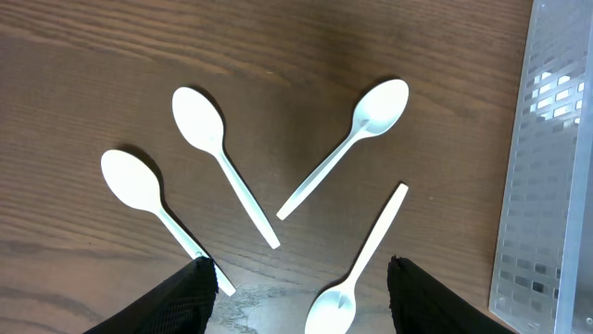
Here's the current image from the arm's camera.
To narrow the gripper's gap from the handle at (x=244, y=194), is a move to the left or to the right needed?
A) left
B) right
A) left
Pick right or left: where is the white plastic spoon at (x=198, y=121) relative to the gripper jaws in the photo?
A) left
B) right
A) left
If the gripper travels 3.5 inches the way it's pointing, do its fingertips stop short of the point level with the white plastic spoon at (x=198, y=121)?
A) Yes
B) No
A) Yes
